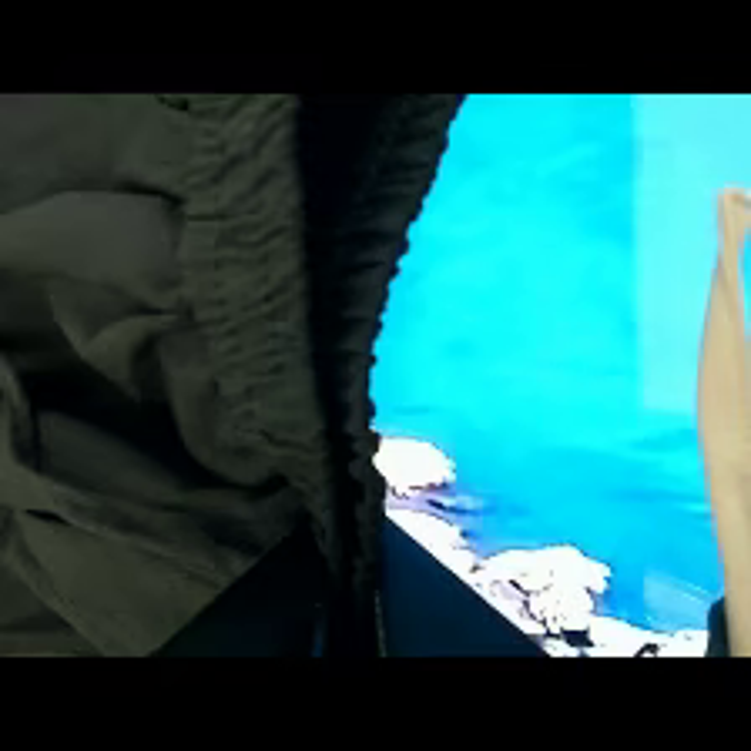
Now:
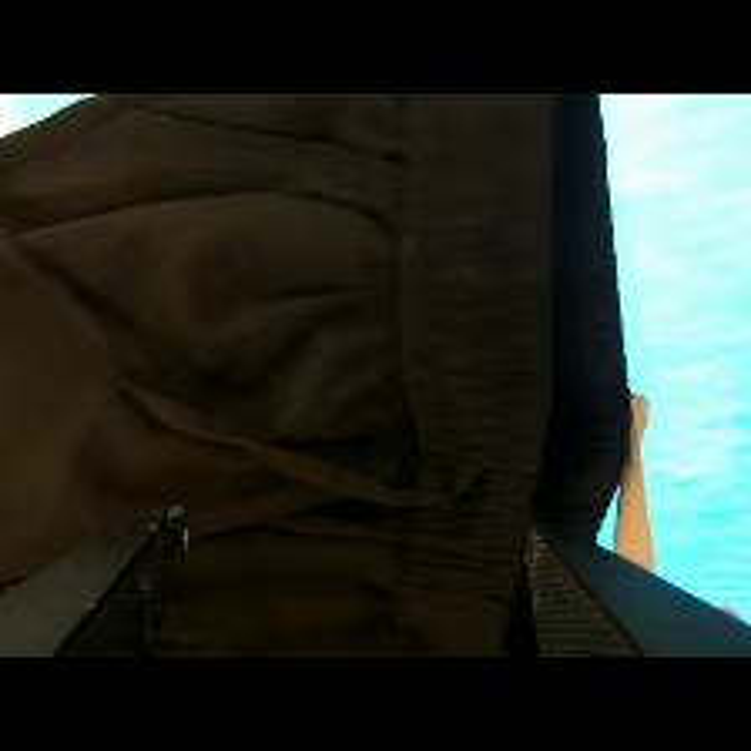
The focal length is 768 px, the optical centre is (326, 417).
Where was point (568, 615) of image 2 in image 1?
on the gripper
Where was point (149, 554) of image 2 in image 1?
on the gripper
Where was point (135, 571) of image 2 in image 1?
on the gripper
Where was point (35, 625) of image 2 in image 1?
on the gripper
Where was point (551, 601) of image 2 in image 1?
on the gripper
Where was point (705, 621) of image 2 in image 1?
on the gripper
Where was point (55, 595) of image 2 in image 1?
on the gripper
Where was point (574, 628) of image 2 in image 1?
on the gripper
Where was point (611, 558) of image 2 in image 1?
on the gripper
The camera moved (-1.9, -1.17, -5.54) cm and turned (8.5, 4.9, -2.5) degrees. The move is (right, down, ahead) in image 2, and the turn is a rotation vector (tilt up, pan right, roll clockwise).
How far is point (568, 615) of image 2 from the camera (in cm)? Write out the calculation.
Same point in image 1: it moves with the camera, so can't triangulate
Depth by eye ≈ 13.8 cm
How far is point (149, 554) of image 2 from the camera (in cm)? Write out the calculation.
Same point in image 1: it moves with the camera, so can't triangulate
Depth by eye ≈ 14.5 cm
